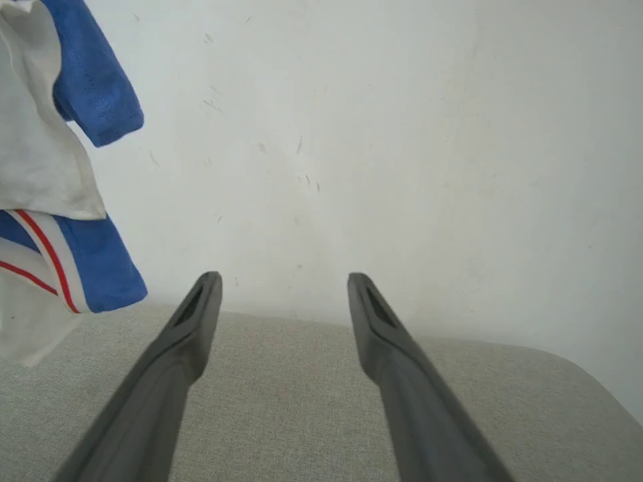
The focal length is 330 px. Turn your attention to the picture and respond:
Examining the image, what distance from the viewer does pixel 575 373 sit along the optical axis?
49.3 cm

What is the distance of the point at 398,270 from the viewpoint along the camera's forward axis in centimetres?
60.1

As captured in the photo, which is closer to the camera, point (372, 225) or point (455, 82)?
point (455, 82)

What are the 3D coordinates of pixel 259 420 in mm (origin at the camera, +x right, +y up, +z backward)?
(-62, -181, -328)

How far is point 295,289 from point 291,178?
0.212 metres

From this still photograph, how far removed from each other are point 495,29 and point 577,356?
1.861 ft

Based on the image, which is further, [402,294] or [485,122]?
[402,294]

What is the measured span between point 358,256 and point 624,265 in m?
0.423

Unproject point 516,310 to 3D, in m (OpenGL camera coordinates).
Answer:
(0.337, -0.121, -0.610)

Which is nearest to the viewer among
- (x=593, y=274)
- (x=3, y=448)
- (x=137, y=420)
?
(x=137, y=420)

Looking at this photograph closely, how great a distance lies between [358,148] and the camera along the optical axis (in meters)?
0.536

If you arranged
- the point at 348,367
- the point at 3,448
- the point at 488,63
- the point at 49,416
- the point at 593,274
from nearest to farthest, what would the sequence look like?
the point at 3,448 < the point at 49,416 < the point at 348,367 < the point at 488,63 < the point at 593,274

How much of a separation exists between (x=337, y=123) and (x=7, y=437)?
21.56 inches

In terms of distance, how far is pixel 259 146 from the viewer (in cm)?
54.7

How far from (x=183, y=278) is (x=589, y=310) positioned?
0.735 metres

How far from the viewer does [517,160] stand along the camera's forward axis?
52.4 cm

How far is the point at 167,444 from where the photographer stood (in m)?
0.064

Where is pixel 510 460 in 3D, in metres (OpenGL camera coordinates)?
(0.176, -0.207, -0.324)

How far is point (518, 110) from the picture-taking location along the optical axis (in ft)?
1.643

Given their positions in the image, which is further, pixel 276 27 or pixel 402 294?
pixel 402 294

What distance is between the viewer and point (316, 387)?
0.383 meters

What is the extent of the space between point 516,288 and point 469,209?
0.165 m

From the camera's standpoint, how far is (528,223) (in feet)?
1.821
